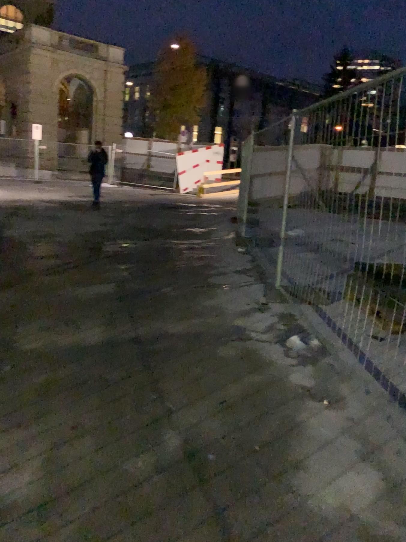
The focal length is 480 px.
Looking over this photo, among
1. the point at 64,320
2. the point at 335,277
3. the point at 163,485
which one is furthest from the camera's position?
the point at 64,320

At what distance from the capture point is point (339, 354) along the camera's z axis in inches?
143

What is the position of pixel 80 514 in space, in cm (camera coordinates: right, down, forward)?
(-49, 97, 192)

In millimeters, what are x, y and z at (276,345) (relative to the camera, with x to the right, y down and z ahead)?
(585, 593, 3814)

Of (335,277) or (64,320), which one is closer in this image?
(335,277)

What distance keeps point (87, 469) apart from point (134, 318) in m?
2.18

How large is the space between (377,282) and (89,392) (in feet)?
5.96

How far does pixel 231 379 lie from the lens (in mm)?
3184

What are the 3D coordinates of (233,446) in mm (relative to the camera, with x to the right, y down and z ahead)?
(156, 893, 2439)

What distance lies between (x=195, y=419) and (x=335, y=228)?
167cm

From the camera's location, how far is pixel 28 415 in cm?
261

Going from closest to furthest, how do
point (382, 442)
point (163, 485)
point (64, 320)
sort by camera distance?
point (163, 485)
point (382, 442)
point (64, 320)

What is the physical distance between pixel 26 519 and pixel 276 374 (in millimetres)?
1856

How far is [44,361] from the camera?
3318 millimetres

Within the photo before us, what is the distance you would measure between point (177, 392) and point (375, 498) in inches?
50.3

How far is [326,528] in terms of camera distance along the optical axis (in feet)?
6.33

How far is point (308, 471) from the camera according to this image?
2.28 meters

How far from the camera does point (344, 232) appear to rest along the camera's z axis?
3.23m

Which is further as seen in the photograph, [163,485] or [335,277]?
[335,277]

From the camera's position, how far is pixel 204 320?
434 centimetres

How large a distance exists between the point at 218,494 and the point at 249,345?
1771 mm

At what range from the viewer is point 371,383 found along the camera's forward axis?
3103 millimetres

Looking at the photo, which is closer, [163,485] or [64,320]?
[163,485]
